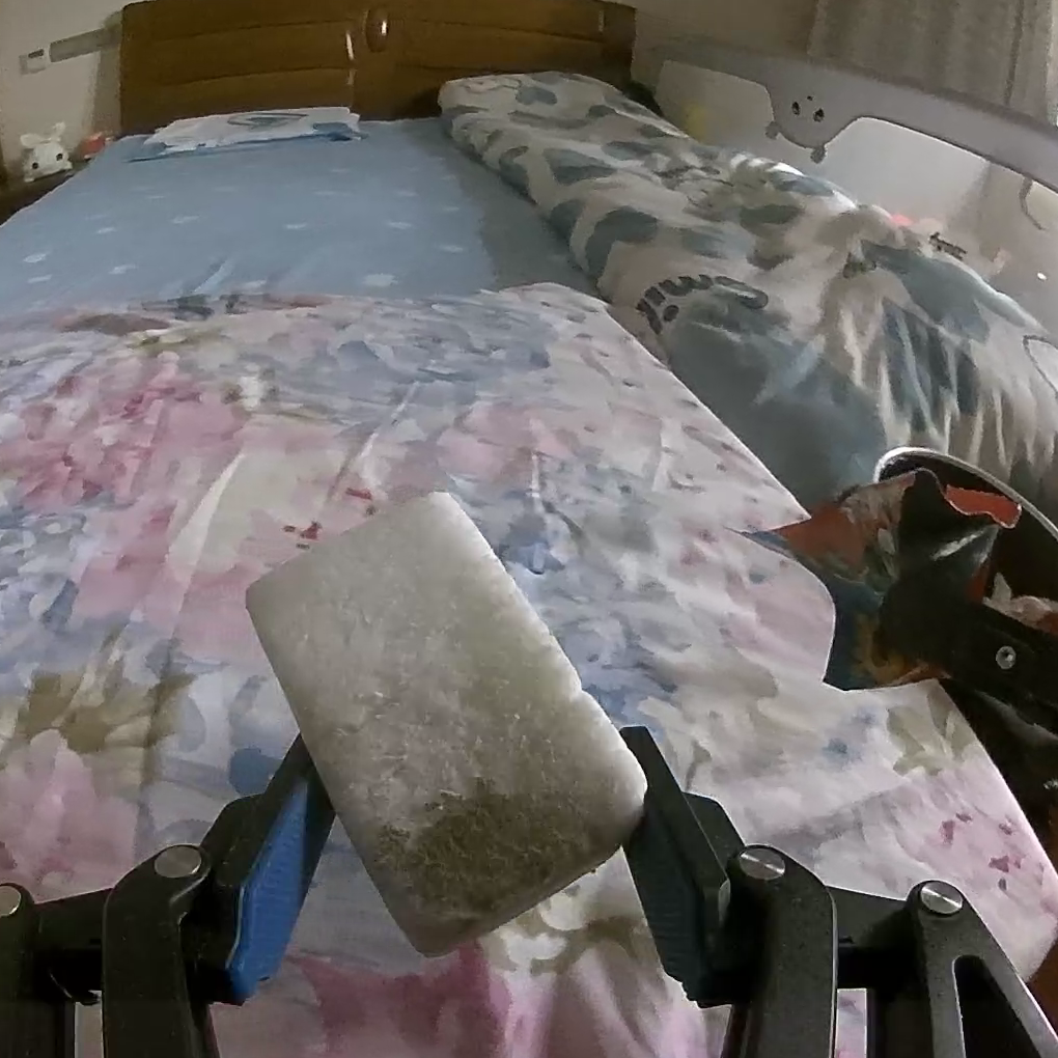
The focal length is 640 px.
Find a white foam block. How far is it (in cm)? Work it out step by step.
Pixel: (478, 779)
Opposite edges: (323, 782), (561, 650)
Size in pixels = √((561 − 323)² + (782 − 650)²) = 272 px
True size ≈ 4.5 cm
Depth = focal length × true size / size in pixels = 640 × 4.5 / 272 = 10.6 cm
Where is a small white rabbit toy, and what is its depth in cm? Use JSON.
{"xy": [46, 157], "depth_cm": 142.0}
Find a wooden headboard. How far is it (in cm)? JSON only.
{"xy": [374, 45], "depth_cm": 156.4}
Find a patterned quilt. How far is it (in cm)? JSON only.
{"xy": [807, 315], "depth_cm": 43.5}
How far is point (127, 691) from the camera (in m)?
0.200
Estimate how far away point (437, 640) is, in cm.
11.0
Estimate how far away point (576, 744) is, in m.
0.098
